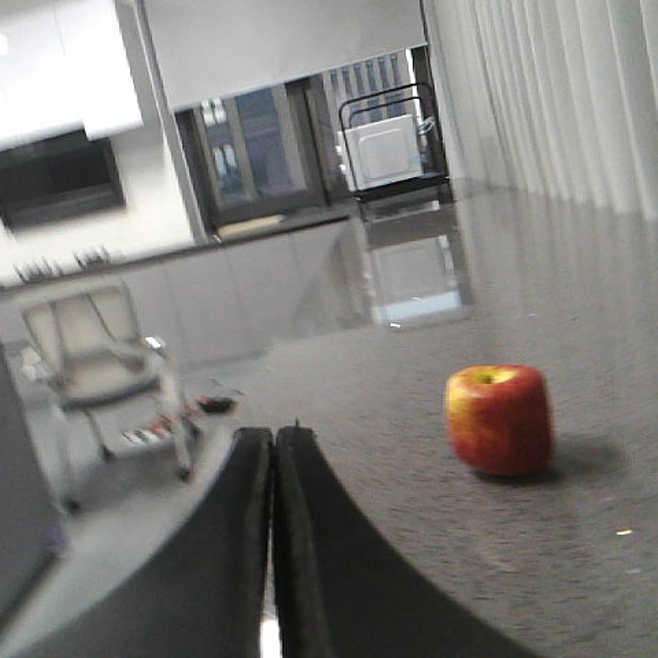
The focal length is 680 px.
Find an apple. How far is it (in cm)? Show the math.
Position in the image: (499, 424)
Edges: (498, 365), (498, 474)
Size in the image = 474 - 365 = 109 px
Real size ~ 7.0 cm
Depth = focal length * real size / size in the image = 680 * 7.0 / 109 = 43.7 cm
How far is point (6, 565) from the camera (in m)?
2.146
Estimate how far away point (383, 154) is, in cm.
268.8
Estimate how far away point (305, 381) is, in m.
0.757
